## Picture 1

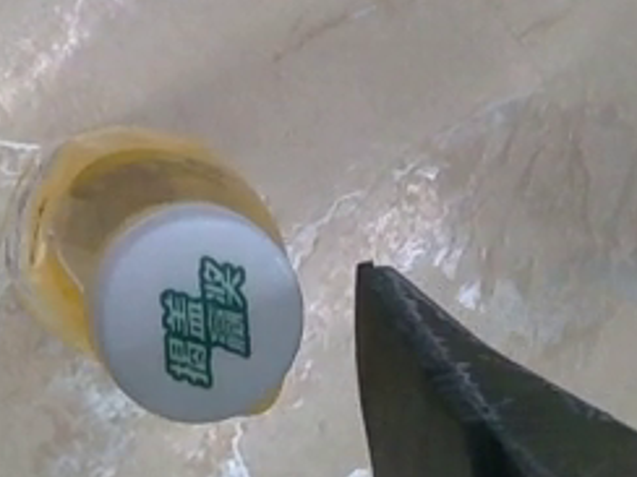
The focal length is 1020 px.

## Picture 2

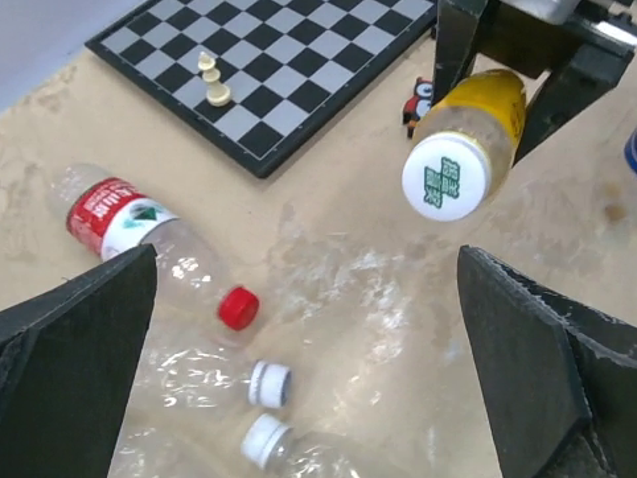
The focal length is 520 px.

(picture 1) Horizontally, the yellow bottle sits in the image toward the left.
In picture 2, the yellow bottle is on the right.
